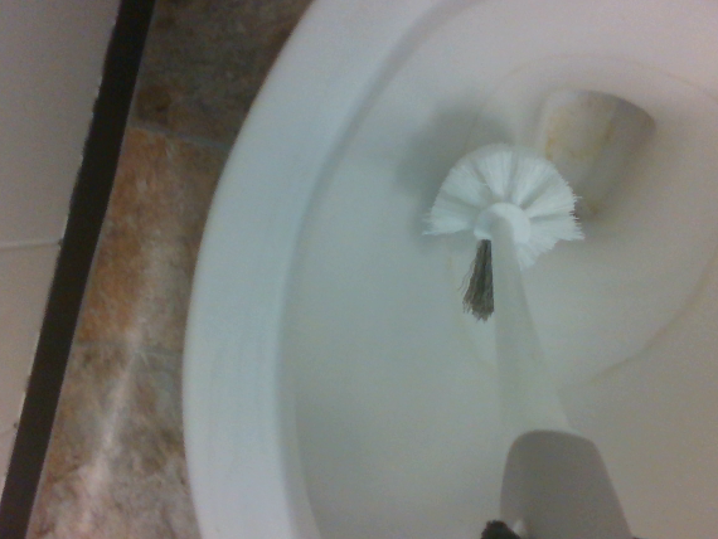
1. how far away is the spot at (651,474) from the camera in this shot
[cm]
Maybe 43.7 cm.
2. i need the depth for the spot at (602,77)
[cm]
It's roughly 47.7 cm from the lens.
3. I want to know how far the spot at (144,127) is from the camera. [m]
The depth is 0.751 m.
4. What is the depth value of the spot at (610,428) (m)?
Looks like 0.455 m.
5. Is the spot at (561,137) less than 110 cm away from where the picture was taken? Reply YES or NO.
YES.
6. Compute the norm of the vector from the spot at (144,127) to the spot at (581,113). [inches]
About 16.6 in, straight-line.
